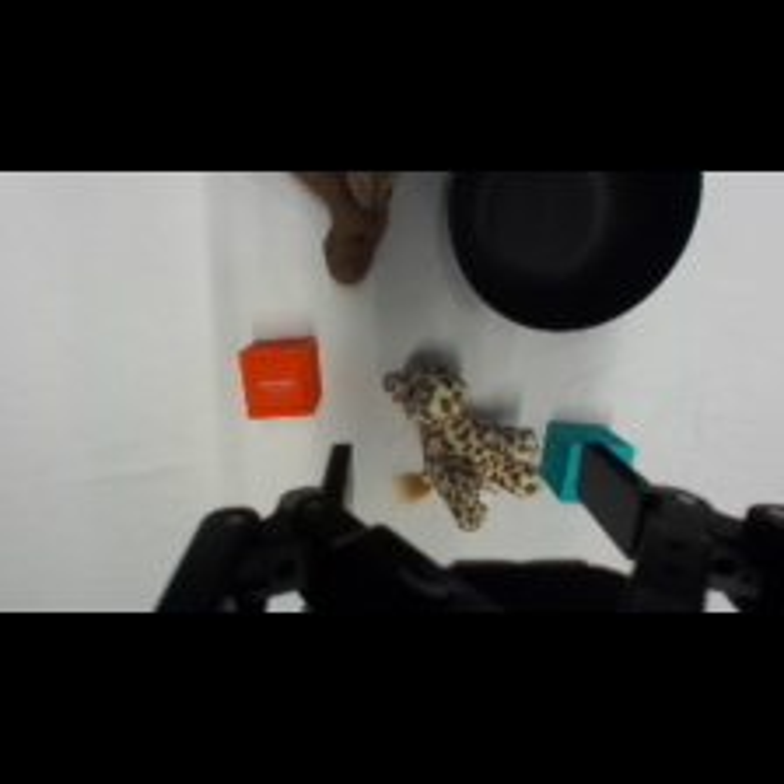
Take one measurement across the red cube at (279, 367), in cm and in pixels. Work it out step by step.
Actual size ≈ 5.9 cm
Edges: (277, 342), (284, 415)
Apparent size = sqrt((284 - 277)^2 + (415 - 342)^2) = 73 px
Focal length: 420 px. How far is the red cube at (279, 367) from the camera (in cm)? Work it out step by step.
Distance = focal length * actual size / apparent size = 420 * 5.9 / 73 = 33.9 cm
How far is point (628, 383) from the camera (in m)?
0.396
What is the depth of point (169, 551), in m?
0.441
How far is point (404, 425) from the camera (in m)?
0.405
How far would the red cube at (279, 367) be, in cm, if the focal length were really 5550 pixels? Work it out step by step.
Distance = focal length * actual size / apparent size = 5550 * 5.9 / 73 = 448.6 cm
